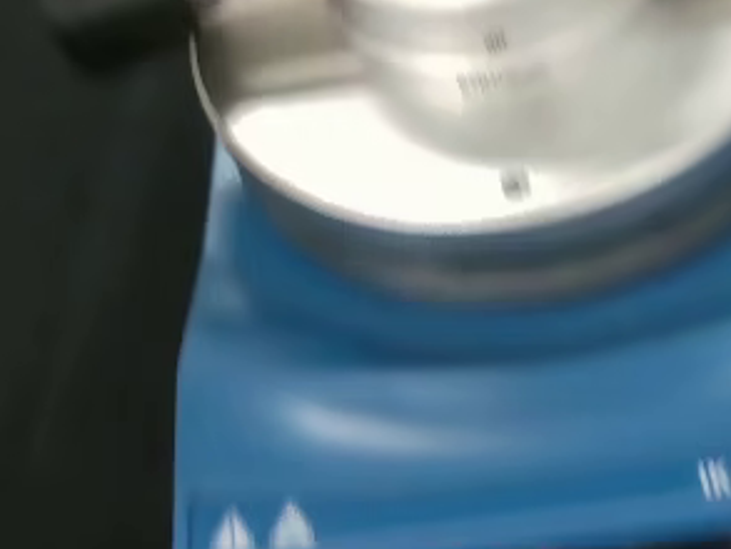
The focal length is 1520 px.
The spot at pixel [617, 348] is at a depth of 31.1 centimeters.
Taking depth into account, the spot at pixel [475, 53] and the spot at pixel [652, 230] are 5.1 centimeters apart.
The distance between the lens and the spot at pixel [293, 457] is 31.5 centimeters.
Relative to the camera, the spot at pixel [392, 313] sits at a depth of 32.6 centimeters.
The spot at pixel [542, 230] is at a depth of 29.8 centimeters.
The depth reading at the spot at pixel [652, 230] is 30.3 centimeters.
